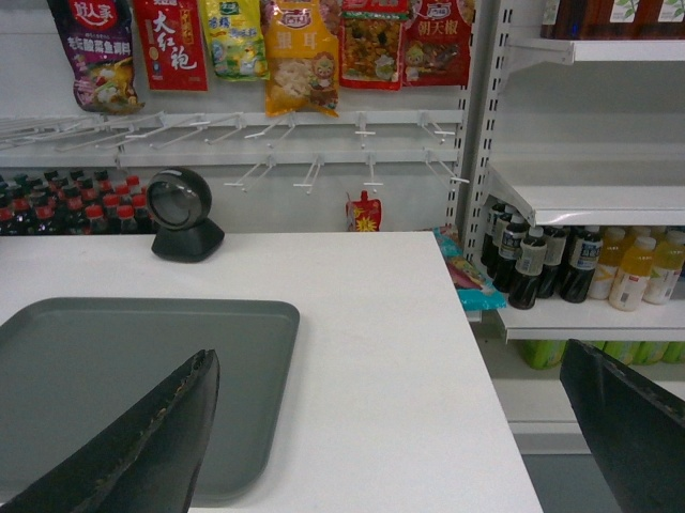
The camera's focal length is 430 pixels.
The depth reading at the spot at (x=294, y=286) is 23.5 inches.
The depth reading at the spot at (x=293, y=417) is 15.7 inches.
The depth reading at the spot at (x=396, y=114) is 41.8 inches.
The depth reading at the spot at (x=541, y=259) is 38.8 inches.
